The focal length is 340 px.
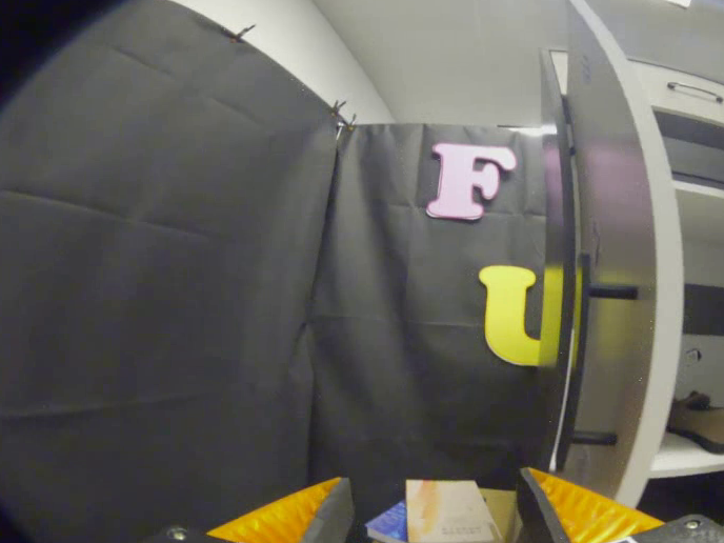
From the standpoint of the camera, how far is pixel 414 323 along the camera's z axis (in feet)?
3.261

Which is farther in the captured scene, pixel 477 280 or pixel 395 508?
pixel 477 280

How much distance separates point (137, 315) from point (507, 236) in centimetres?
102.2

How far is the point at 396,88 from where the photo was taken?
2302 mm

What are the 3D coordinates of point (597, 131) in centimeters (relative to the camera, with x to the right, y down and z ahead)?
(21.6, -16.8, 24.3)

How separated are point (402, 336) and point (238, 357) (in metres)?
0.486

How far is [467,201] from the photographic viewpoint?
105.1 cm

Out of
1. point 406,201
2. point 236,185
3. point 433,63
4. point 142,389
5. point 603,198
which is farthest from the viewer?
point 433,63

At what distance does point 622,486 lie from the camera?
10.2cm

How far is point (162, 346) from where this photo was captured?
23.51 inches

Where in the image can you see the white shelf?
(698, 455)

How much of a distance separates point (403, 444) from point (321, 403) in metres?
0.299

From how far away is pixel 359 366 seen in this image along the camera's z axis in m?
0.992

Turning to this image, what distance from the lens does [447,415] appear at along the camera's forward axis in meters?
0.902

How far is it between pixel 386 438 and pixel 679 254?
101.5cm

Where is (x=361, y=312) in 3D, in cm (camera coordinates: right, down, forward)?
(-0.3, 14.1, 103.2)

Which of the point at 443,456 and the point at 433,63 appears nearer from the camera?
the point at 443,456

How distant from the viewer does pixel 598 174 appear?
0.838ft
